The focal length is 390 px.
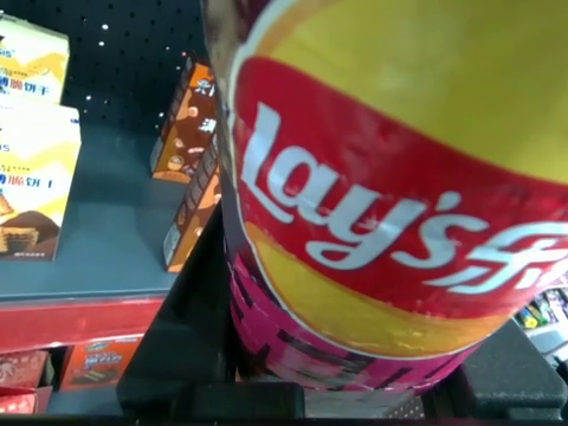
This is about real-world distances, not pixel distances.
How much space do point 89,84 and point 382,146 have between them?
541 millimetres

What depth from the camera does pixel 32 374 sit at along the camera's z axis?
1.753ft

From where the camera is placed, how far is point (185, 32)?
493 mm

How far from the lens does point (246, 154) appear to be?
53 millimetres

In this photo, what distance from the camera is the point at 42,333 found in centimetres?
33.5

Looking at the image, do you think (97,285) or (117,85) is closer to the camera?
(97,285)

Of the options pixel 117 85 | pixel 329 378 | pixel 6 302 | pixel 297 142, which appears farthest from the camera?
pixel 117 85

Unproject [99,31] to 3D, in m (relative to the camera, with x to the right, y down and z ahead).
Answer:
(-0.215, -0.212, 0.457)

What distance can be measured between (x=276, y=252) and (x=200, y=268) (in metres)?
0.039

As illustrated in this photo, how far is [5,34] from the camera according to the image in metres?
0.336

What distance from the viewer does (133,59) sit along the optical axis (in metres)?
0.493

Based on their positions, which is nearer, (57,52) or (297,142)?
(297,142)

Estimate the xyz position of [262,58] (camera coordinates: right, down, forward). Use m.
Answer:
(-0.003, -0.017, 0.044)

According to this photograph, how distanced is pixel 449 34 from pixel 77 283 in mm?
390

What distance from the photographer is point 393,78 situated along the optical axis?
39 mm

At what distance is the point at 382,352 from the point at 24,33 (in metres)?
0.411

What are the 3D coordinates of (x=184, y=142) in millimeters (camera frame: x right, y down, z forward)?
(-124, -87, 481)

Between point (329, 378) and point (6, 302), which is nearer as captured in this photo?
point (329, 378)

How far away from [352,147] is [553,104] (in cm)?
2.0

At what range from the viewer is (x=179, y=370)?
0.240 feet

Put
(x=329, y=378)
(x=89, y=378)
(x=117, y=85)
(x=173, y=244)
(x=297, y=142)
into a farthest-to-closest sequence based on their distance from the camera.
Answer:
(x=89, y=378), (x=117, y=85), (x=173, y=244), (x=329, y=378), (x=297, y=142)

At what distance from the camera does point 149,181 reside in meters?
0.493
